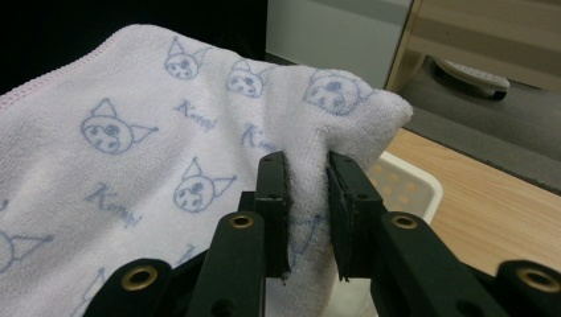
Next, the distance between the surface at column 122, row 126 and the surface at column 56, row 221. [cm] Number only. 4
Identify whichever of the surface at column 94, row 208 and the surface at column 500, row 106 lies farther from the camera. surface at column 500, row 106
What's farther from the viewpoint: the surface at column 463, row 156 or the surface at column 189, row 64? surface at column 463, row 156
